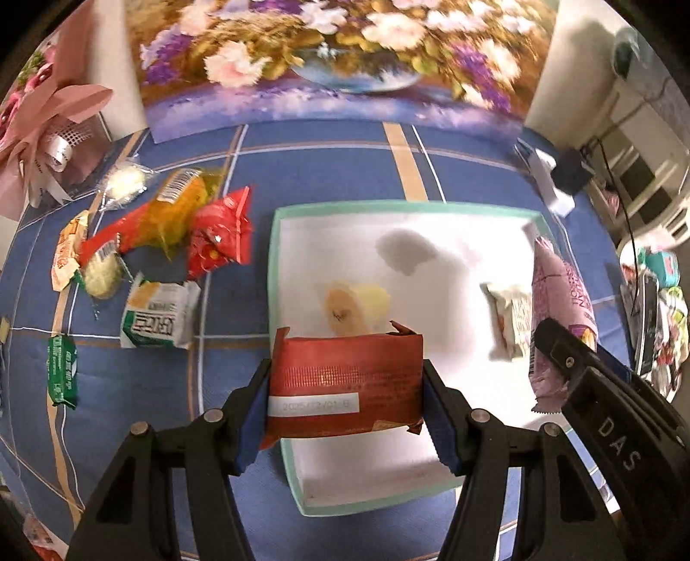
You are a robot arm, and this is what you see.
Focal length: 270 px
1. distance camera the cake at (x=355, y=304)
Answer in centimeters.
16.8
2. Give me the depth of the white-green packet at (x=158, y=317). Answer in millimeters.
170
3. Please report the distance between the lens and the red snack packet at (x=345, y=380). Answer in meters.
0.095
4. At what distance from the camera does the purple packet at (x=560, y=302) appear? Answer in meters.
0.113
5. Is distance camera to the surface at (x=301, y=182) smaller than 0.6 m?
Yep.
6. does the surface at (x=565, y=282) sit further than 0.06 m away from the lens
Yep.
